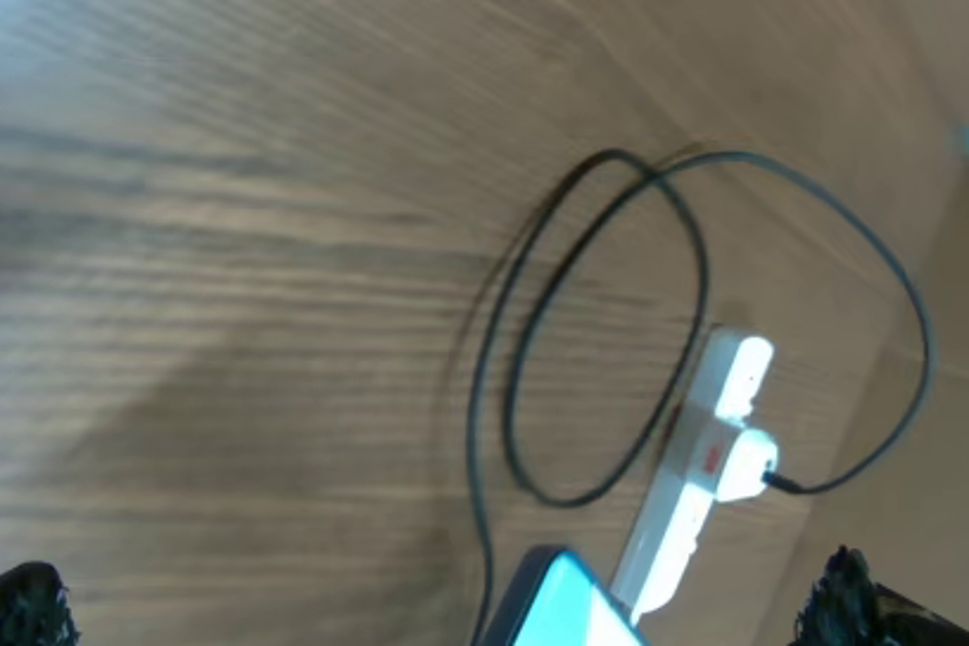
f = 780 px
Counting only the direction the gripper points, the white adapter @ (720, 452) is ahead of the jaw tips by 335 mm.
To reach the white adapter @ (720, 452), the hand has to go right.
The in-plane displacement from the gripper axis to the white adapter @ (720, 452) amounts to 171 mm right and 211 mm down.
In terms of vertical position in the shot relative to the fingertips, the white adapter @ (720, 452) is further up.
